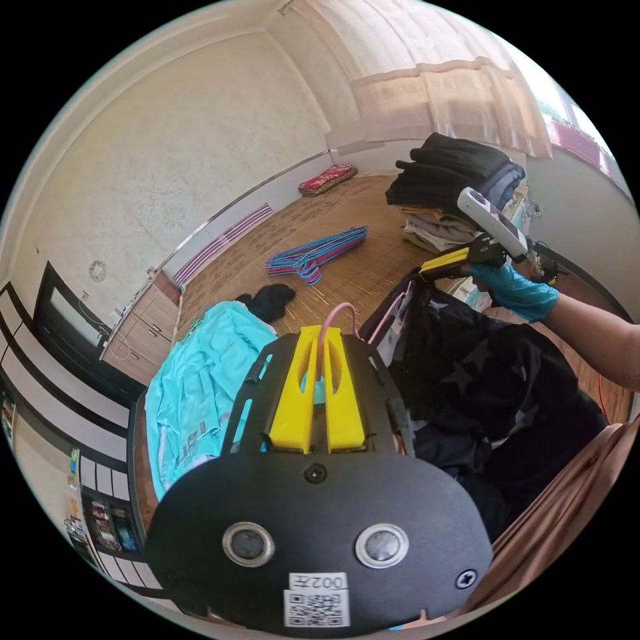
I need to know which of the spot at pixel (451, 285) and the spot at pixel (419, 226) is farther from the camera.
the spot at pixel (419, 226)
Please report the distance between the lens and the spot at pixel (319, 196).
168.5 cm
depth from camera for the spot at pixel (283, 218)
165.4 cm
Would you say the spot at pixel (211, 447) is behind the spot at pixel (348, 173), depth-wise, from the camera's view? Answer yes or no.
no
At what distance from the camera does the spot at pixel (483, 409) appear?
23.1 cm
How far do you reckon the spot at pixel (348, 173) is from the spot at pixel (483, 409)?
235.0 cm
